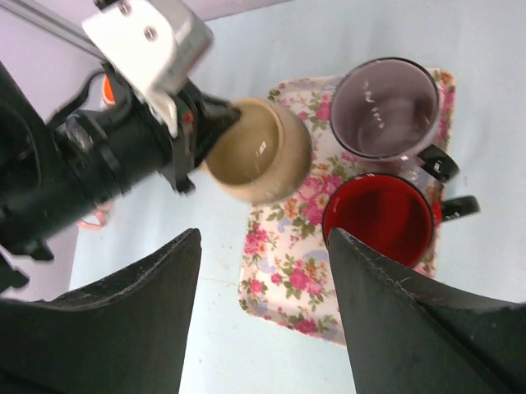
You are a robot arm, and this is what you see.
Horizontally in the image, the red mug at (380, 208) is, relative to the rose-printed tray at (285, 286), to the right.
Toward the rose-printed tray at (285, 286), the red mug at (380, 208) must move in the image in this vertical direction: down.
